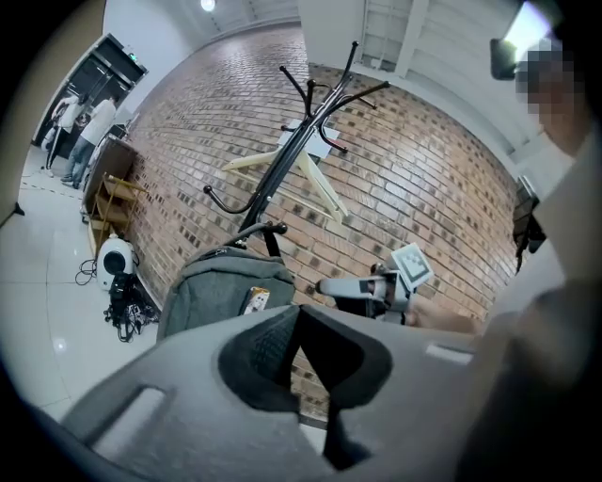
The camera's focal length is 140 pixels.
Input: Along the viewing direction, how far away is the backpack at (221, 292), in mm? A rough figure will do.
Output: roughly 202 mm
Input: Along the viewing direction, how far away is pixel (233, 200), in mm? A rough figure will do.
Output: roughly 714 mm
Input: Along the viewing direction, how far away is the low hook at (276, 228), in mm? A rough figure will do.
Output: roughly 252 mm
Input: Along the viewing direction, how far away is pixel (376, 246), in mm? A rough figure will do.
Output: roughly 591 mm
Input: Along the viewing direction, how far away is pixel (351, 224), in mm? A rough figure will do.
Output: roughly 615 mm
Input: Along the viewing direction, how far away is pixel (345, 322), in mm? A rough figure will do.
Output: roughly 76 mm
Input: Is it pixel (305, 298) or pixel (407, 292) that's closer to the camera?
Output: pixel (407, 292)
